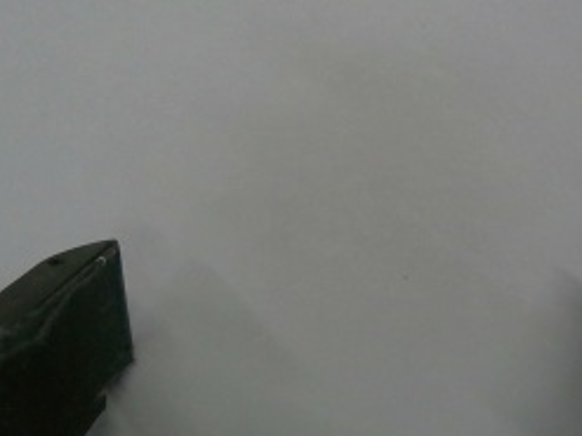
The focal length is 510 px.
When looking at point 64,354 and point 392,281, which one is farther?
point 392,281

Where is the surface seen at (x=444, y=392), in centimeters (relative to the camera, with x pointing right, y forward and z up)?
(3.3, 10.8, -3.8)

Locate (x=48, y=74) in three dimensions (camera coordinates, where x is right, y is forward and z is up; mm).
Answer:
(-68, 149, 40)

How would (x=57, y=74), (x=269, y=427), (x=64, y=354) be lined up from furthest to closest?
(x=57, y=74), (x=269, y=427), (x=64, y=354)

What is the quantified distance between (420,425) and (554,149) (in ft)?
0.26

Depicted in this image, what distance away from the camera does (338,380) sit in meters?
0.11

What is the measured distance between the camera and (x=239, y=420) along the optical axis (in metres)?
0.11

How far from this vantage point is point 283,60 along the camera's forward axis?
14.5 cm

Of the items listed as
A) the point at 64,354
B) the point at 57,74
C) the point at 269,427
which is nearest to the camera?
the point at 64,354

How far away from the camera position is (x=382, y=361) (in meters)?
0.11

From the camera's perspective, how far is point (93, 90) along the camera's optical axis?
14.6 centimetres

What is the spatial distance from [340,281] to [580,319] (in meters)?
0.06

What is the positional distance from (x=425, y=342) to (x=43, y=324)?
0.256 ft

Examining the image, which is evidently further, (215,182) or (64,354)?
(215,182)

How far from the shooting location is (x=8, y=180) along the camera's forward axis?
136mm

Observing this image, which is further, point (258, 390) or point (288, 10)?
point (288, 10)

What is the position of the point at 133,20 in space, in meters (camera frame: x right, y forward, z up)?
(-0.046, 0.155, 0.058)

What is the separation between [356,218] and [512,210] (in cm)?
3.9

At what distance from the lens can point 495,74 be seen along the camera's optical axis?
13.9 cm

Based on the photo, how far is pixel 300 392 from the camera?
0.362 feet

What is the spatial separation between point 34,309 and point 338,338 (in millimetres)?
66

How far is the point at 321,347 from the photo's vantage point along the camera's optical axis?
0.373 ft

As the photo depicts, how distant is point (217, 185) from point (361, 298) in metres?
0.05
